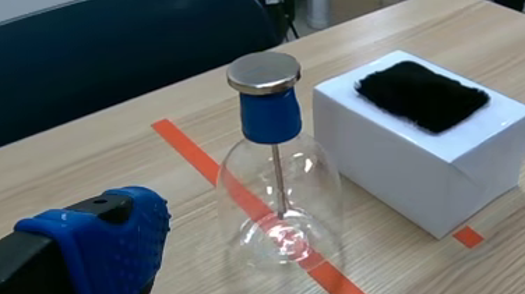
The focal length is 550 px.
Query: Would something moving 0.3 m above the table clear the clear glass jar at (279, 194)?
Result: yes
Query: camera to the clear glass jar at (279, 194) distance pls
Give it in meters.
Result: 0.372
